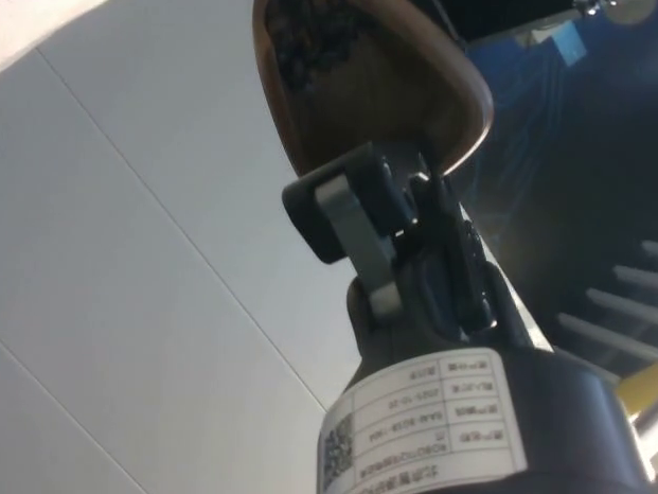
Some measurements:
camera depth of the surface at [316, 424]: 1459 millimetres
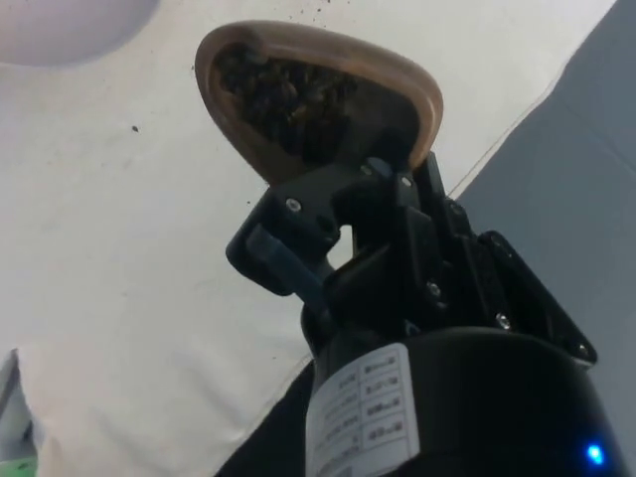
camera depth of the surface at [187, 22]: 376 millimetres
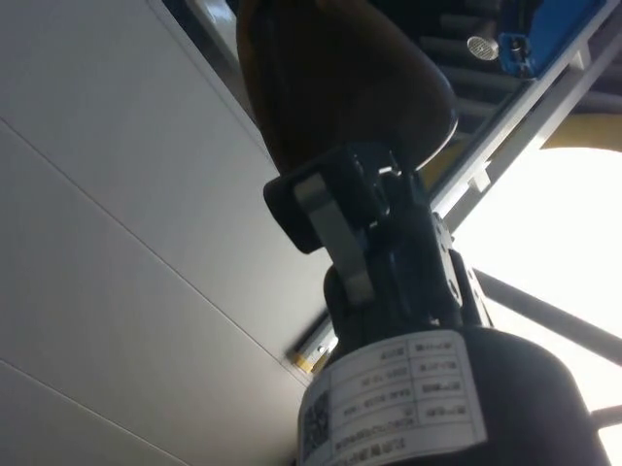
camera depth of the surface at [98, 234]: 1350 millimetres
